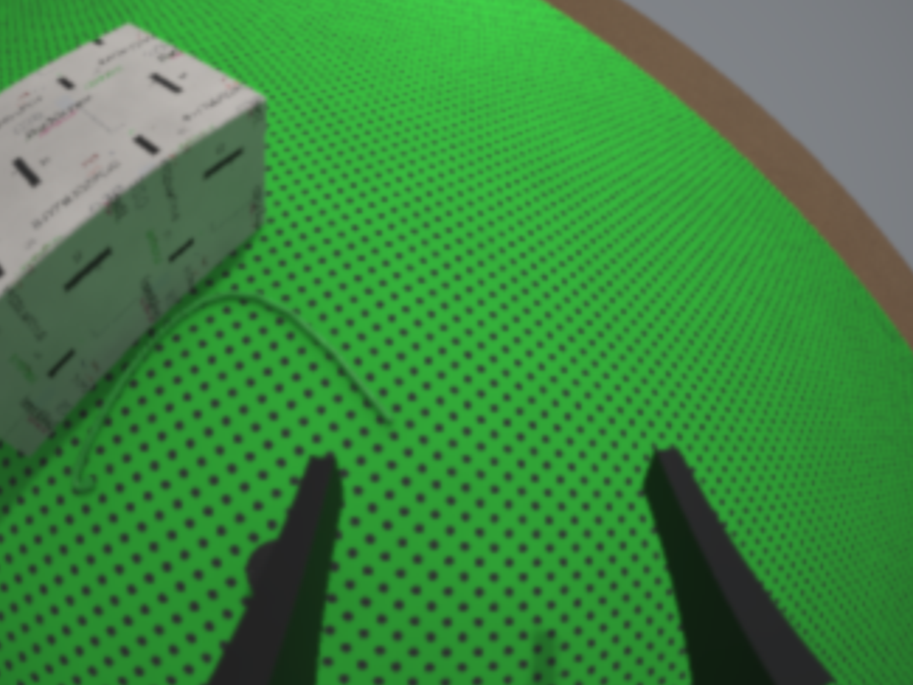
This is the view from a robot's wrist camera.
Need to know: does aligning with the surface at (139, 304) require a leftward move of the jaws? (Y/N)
Y
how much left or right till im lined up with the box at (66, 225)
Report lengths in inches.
left by 4.9 inches
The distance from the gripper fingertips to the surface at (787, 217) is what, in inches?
17.5 inches
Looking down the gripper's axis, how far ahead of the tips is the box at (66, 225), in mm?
28 millimeters
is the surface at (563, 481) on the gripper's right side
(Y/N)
Y
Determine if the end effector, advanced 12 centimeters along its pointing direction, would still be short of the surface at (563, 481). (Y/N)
N
